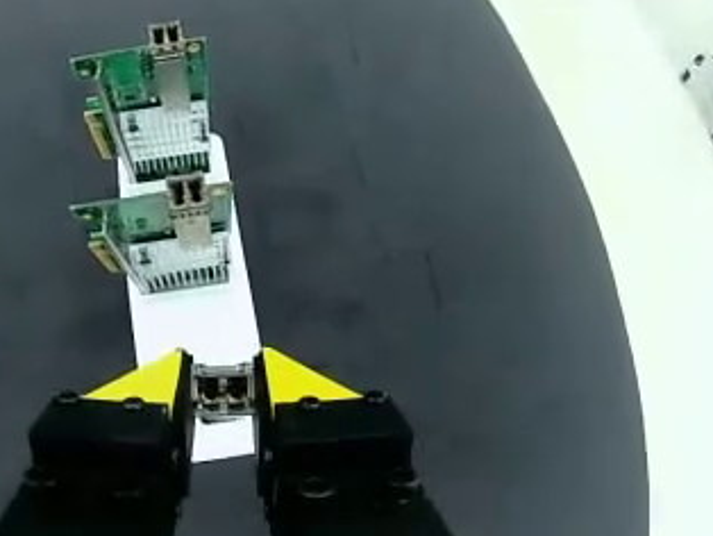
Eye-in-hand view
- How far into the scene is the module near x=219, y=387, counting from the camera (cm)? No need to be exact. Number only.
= 14
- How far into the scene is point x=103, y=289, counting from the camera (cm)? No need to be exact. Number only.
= 29
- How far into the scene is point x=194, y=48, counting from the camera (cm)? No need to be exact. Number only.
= 19
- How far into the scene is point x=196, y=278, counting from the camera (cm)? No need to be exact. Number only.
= 27
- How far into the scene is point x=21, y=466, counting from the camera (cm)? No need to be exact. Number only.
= 24
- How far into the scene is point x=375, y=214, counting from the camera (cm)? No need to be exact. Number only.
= 35
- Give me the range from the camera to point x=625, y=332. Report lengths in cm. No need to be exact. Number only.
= 38
